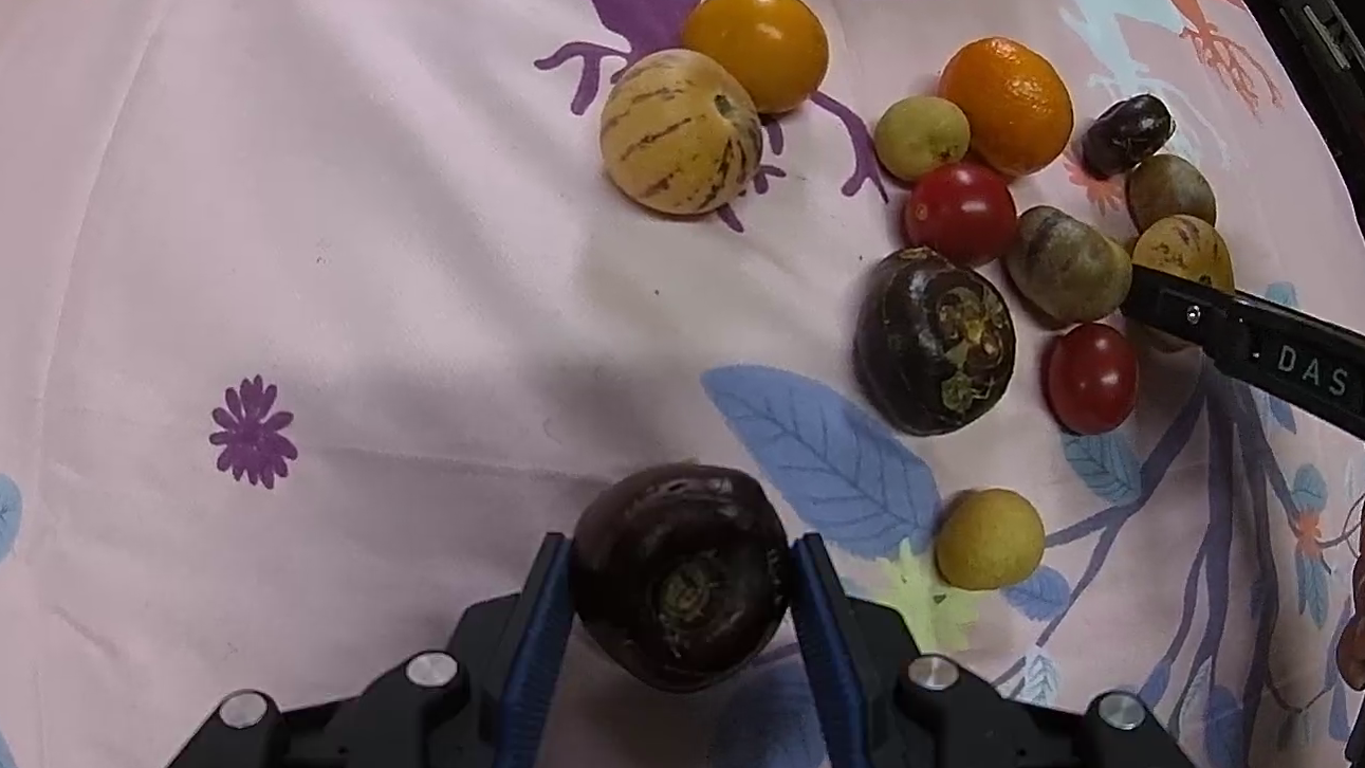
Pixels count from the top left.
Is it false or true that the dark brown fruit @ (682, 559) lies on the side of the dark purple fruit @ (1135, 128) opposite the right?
true
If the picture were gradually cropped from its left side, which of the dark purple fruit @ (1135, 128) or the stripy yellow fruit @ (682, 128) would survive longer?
the dark purple fruit
